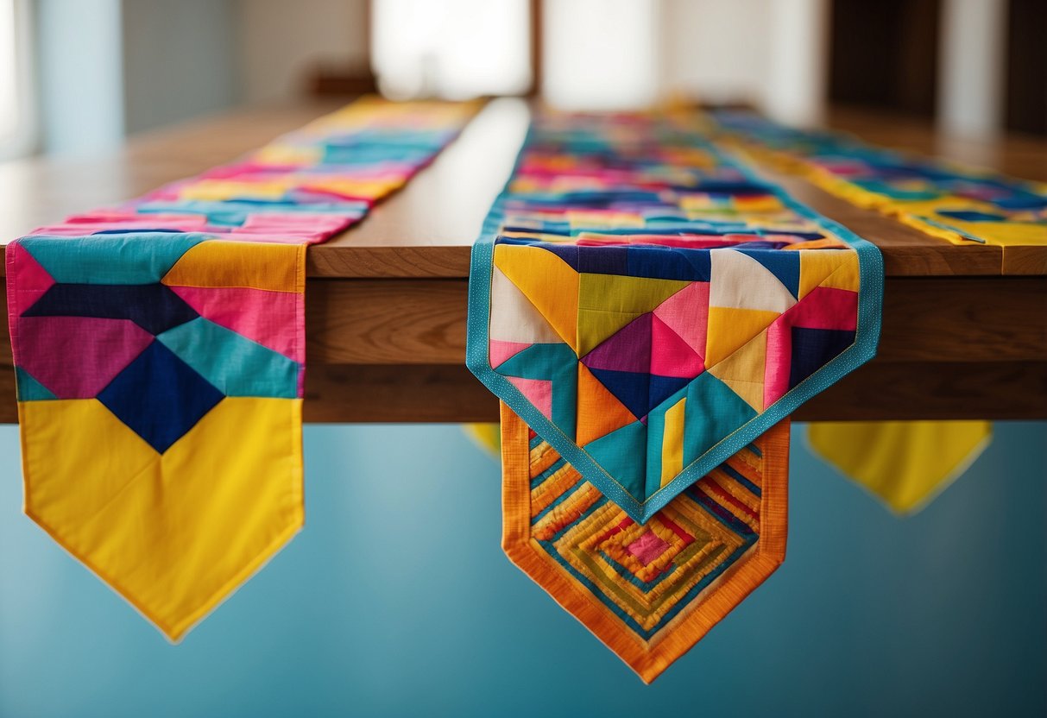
How wide must the gripper open to fit around the yellow fabric patch @ (168, 500)? Report lengths in meters. Round it. Number only.
Answer:
0.3
For this image, determine the depth of the yellow fabric patch @ (168, 500). Report lengths in meters. Round it. Number only.
Answer:
1.6
